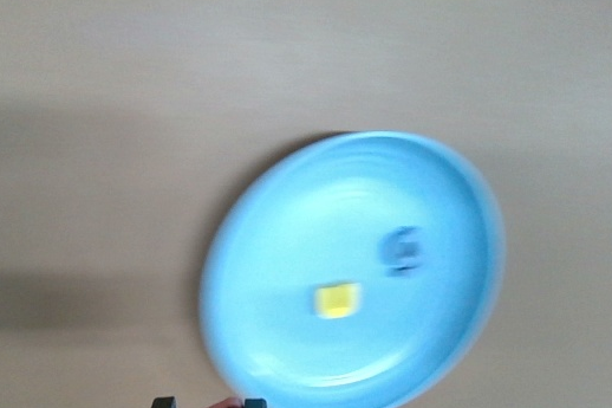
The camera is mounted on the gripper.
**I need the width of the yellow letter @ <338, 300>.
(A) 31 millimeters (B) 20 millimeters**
(A)

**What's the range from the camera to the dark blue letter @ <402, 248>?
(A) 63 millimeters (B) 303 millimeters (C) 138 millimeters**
(B)

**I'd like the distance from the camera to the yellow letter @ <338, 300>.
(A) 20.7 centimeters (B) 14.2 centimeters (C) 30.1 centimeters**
(C)

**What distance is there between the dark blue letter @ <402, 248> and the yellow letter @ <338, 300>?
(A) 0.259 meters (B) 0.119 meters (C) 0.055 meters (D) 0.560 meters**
(C)

